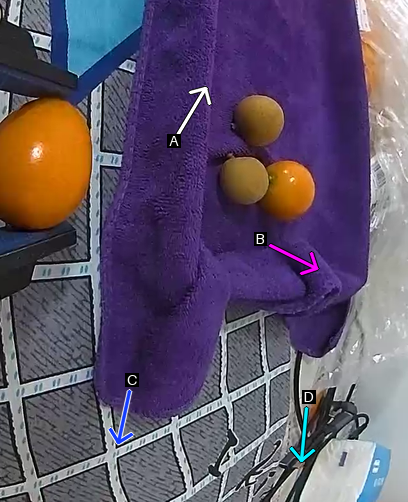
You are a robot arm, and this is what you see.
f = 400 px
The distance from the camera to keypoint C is 16 cm.
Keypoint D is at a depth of 29 cm.
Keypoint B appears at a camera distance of 21 cm.
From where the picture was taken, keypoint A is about 14 cm away.
